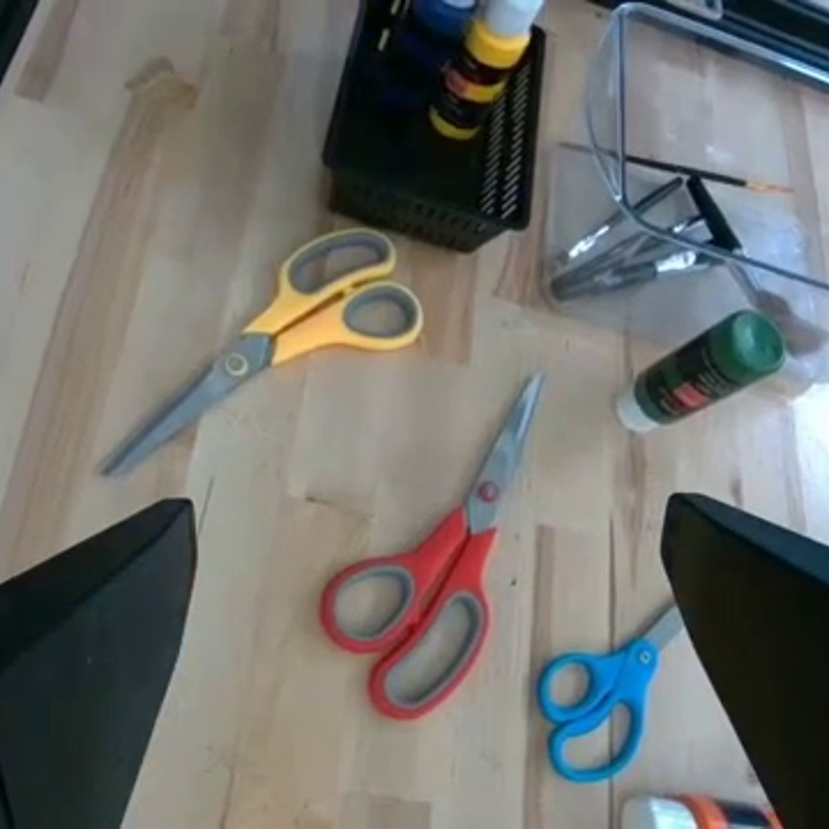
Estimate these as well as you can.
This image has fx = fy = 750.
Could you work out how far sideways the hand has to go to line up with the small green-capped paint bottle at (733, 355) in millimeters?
It comes to 152 millimeters to the right.
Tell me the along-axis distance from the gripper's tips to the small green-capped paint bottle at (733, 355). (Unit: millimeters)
233 millimeters or so.
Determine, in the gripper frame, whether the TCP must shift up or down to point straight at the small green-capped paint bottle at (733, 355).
Move the gripper down.
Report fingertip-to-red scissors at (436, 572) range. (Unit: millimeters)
About 254 millimeters.
